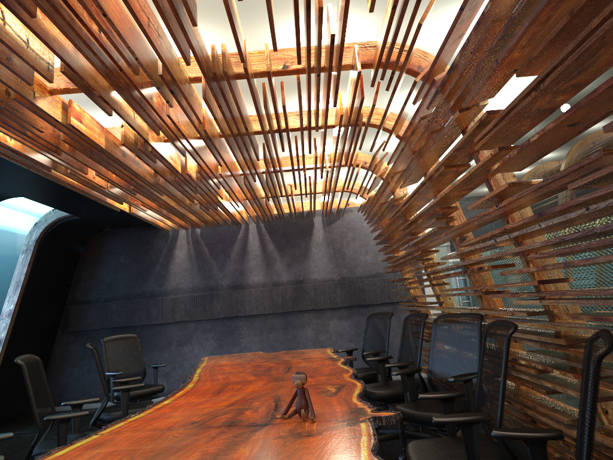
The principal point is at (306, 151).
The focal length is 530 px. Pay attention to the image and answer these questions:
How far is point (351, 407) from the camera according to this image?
121 inches

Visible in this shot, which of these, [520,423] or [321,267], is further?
[321,267]

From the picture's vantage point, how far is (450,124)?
3.51m

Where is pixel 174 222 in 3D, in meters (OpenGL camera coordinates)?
(-2.26, -1.22, -8.98)

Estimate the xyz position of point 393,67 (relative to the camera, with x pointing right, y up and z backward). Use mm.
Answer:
(606, 582, -3676)

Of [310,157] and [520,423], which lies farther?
[310,157]

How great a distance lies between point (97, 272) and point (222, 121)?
6.52 m

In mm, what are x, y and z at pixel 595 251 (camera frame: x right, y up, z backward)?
(2358, -820, -4278)

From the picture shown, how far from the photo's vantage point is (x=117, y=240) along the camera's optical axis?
9851 millimetres

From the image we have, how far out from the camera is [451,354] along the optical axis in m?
4.37

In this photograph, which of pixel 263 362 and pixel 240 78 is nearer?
pixel 240 78

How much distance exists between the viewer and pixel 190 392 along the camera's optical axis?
13.9 feet

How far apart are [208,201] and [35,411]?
383cm

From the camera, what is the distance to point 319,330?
9.37 m

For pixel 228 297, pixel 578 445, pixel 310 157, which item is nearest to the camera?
pixel 578 445

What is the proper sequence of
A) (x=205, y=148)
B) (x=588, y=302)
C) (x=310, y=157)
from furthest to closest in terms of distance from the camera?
(x=310, y=157) → (x=205, y=148) → (x=588, y=302)

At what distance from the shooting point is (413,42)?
10.5ft

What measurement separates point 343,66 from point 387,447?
3760mm

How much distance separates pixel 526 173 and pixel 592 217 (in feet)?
10.3

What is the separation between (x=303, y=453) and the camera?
7.28ft

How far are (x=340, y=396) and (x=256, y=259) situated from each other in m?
6.39

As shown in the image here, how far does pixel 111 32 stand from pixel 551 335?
3169 mm

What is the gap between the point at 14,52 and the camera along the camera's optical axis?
9.67 ft
